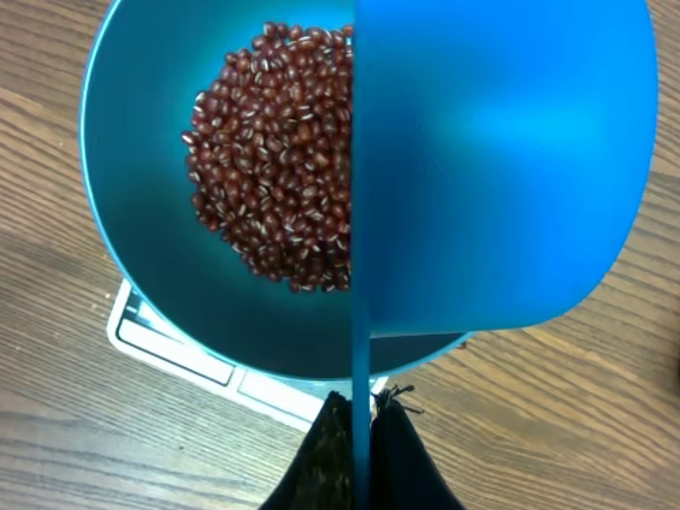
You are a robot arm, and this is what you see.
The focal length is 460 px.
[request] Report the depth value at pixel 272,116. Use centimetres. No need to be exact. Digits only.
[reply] 20
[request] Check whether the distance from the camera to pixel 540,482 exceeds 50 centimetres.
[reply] No.
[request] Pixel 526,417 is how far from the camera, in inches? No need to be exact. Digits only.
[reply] 11
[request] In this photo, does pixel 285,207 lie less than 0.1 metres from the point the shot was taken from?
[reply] No.
